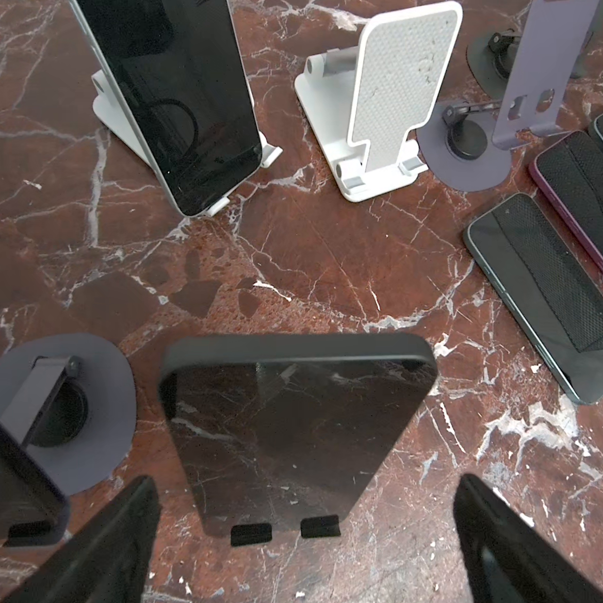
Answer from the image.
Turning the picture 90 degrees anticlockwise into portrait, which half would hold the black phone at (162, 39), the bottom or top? bottom
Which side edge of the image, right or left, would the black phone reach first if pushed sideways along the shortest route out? left
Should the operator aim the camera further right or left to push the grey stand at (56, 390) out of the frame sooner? right
